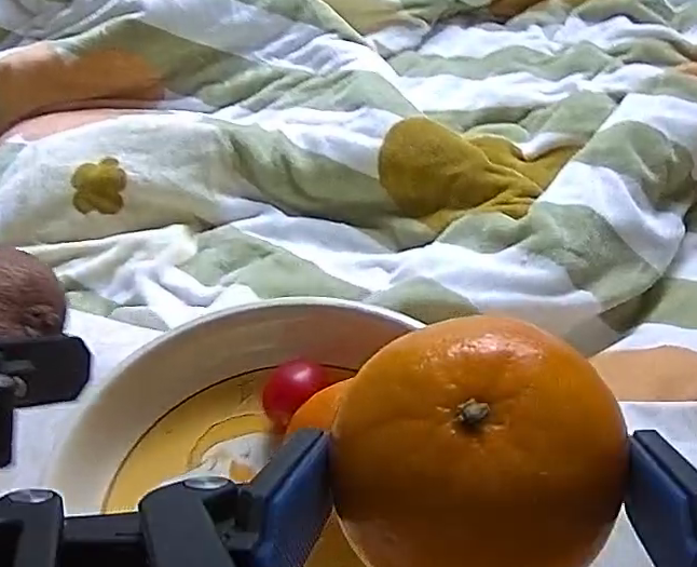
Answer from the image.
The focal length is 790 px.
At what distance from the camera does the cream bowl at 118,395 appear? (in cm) 35.1 centimetres
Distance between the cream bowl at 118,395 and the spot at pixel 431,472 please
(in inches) 10.4 inches
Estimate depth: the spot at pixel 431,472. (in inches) 4.6 inches
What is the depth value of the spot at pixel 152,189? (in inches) 31.0 inches
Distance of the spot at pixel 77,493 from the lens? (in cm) 32.4 centimetres
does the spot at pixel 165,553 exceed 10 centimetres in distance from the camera no
